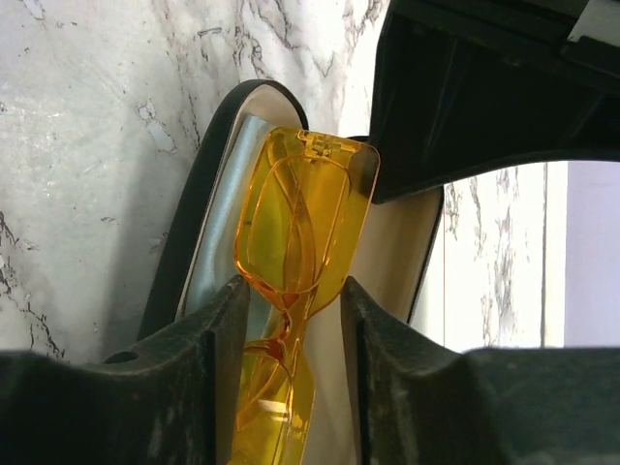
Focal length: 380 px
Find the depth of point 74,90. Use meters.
~0.127 m
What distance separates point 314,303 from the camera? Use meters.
~0.154 m
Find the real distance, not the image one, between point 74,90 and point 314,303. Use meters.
~0.115 m
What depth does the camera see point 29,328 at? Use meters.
~0.121 m
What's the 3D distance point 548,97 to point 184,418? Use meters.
~0.116 m
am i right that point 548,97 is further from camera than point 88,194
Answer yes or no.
no
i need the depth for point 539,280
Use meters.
~0.532 m
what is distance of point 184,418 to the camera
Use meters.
~0.068 m
